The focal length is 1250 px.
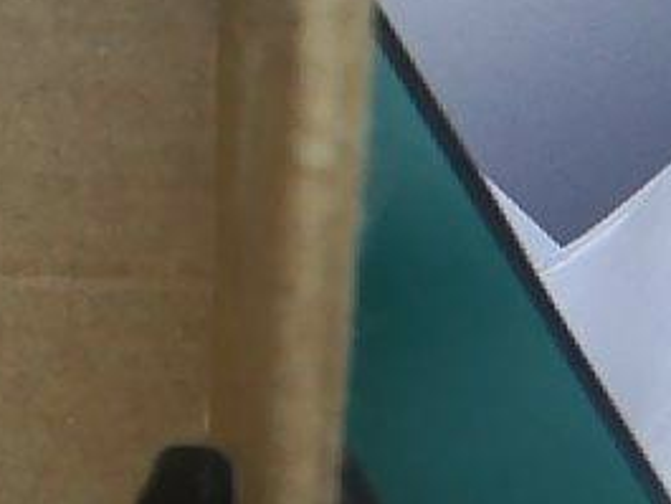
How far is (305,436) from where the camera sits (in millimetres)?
91

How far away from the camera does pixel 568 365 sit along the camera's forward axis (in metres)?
0.170

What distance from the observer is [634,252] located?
34.4cm

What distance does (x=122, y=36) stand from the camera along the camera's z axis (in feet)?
0.521

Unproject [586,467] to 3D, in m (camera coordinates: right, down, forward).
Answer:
(0.034, 0.029, 0.174)

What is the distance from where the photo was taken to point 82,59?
0.523 feet

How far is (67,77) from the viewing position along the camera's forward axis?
160mm

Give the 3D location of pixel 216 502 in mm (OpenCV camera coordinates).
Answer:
(-10, 21, 104)

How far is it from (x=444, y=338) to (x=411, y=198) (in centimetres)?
2.0

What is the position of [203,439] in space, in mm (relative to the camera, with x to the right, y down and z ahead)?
(-18, 26, 171)

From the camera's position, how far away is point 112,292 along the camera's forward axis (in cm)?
16.8

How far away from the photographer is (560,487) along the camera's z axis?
0.573ft

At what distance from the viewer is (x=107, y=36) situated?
0.521ft
